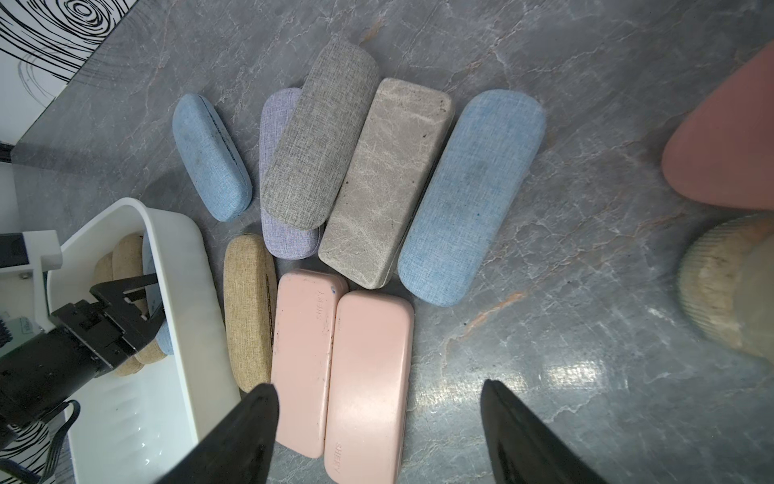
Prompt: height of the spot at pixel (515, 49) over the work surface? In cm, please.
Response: 0.0

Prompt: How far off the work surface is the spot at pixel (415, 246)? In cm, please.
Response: 3.6

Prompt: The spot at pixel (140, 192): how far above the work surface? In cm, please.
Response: 0.0

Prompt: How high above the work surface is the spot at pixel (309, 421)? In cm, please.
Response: 3.2

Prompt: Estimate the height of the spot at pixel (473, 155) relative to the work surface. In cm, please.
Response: 3.8

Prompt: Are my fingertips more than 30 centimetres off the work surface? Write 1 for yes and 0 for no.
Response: 0.

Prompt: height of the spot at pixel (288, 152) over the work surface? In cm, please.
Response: 6.9

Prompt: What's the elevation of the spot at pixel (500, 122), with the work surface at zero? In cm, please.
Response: 3.7

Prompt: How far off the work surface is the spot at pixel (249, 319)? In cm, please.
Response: 3.5

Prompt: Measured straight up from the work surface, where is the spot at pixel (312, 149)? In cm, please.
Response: 6.0

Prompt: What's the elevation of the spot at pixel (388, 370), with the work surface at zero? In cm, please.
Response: 3.0

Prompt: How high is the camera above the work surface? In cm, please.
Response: 24.5

